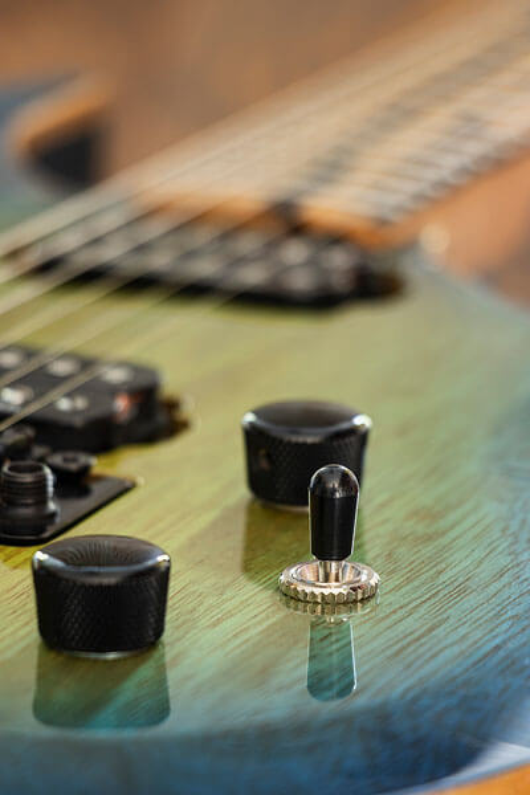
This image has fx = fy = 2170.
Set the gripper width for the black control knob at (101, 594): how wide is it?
1.8cm
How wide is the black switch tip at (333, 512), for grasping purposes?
0.7cm
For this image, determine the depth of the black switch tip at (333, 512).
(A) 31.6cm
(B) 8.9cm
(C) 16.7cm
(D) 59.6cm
(A)
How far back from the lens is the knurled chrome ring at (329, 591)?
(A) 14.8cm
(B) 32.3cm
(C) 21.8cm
(B)
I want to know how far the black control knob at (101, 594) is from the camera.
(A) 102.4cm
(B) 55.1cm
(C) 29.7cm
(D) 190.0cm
(C)
